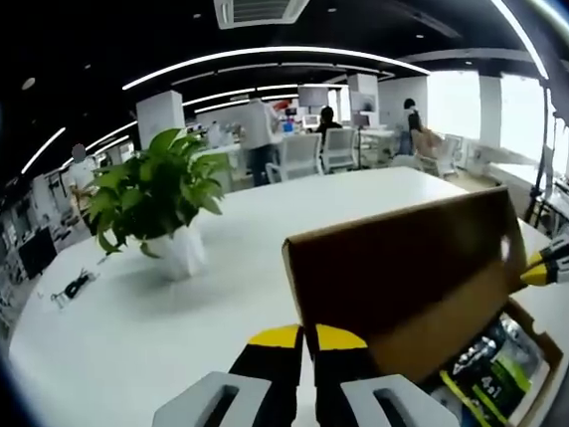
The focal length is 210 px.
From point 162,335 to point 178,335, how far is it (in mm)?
39

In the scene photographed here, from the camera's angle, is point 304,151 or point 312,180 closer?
point 312,180

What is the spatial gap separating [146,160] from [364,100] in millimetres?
3597

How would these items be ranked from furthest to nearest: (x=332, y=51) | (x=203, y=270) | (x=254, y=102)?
(x=332, y=51)
(x=254, y=102)
(x=203, y=270)

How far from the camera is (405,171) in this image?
1.025 meters

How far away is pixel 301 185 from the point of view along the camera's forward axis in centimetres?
94.3

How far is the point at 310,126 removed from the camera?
302.9 cm

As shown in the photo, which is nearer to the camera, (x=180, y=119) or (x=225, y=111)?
(x=180, y=119)

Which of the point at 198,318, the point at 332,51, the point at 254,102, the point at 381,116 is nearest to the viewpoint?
the point at 198,318

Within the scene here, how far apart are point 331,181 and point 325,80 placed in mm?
6190

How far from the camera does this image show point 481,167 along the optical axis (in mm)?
2734

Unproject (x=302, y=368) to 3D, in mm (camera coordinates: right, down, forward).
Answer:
(20, 214, 234)

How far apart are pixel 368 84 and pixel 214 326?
20.099 feet

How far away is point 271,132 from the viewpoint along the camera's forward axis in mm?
2480

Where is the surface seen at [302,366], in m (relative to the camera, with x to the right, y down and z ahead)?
(0.020, 0.213, 0.237)

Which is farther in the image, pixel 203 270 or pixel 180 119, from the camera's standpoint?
pixel 180 119

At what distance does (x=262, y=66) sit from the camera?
4009 mm

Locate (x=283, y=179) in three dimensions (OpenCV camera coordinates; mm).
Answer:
(-18, -348, 2162)

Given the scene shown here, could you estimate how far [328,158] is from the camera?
2.463 m

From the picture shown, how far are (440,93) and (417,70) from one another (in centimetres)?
75.6

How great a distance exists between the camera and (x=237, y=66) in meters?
3.920

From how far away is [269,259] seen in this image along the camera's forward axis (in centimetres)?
48.3

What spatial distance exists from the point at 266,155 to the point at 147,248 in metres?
2.274
